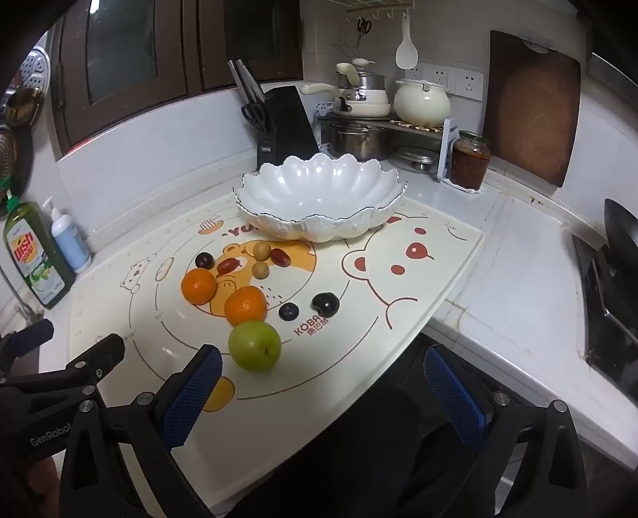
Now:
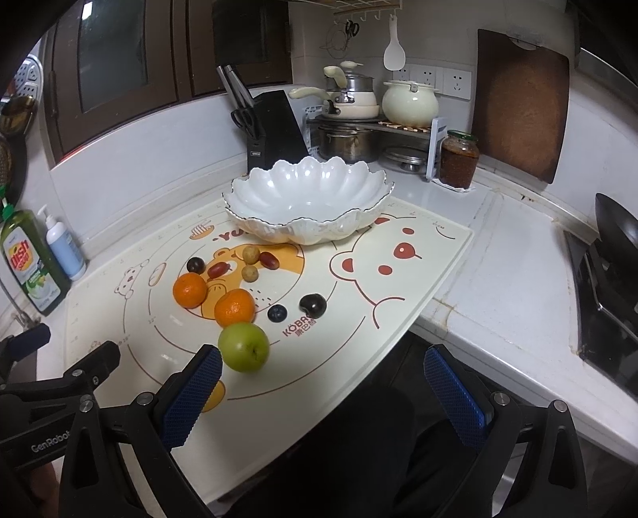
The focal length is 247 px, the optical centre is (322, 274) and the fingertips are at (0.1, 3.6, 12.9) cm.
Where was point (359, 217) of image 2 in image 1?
[373, 215]
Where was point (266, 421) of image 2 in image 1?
[276, 422]
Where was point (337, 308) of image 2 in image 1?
[350, 307]
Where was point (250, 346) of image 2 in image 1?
[262, 344]
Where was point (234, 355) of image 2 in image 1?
[246, 354]
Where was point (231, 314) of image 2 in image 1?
[242, 311]
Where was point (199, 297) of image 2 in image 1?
[208, 293]
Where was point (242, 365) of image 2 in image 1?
[253, 364]
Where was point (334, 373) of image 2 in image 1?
[346, 374]
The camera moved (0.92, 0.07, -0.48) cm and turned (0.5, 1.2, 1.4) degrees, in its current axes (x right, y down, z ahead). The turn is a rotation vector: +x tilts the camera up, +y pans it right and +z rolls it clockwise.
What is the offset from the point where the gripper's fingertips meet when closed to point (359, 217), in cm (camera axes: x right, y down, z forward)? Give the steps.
Match in image 1: (373, 215)
Lens distortion: small
With the camera's turn undone = (373, 215) rotated by (-0.5, -1.2, -1.4) degrees = (366, 216)
Shift in x = 366 − 359 = 7 px, too small to triangulate
Estimated depth ≈ 31.3 cm
Right of the camera ≈ 4.8 cm
Down from the camera ≈ -7.4 cm
Offset = (right, down, depth) − fingertips = (4.8, -7.4, 31.3) − (0.1, 3.6, 12.9) = (4.7, -11.0, 18.4) cm
If I closed now, would that point be between the fingertips? no
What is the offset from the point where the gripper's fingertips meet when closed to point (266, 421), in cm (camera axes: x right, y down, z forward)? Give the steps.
Match in image 1: (276, 422)
Lens distortion: too large to triangulate
Estimated depth ≈ 18.5 cm
Right of the camera ≈ -4.9 cm
Down from the camera ≈ 13.0 cm
Offset = (right, down, depth) − fingertips = (-4.9, 13.0, 18.5) − (0.1, 3.6, 12.9) = (-5.0, 9.4, 5.6) cm
If I closed now, would that point be between the fingertips? no
